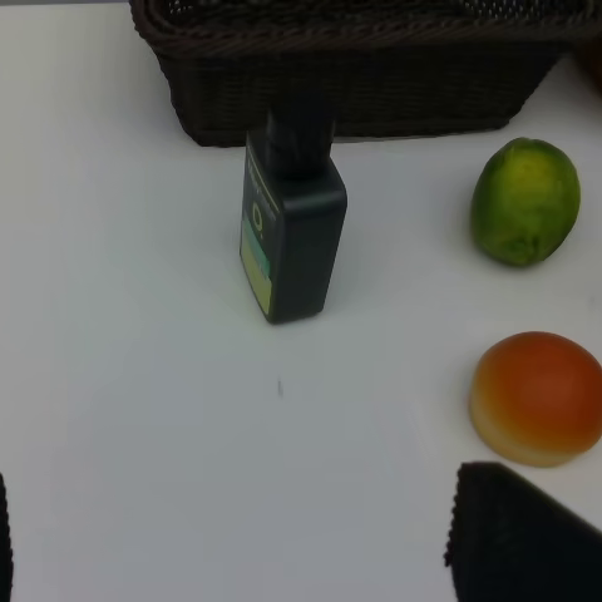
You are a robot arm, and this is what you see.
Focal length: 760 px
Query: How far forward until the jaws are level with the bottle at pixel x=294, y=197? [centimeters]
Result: 23.9
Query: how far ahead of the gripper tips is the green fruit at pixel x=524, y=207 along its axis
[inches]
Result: 12.2
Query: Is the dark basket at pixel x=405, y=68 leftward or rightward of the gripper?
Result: right
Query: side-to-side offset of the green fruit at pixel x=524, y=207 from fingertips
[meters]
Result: 0.173 right
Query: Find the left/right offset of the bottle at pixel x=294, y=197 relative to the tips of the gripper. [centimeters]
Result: 3.7 right
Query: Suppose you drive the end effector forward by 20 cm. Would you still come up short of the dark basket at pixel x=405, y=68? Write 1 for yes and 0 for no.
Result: 1
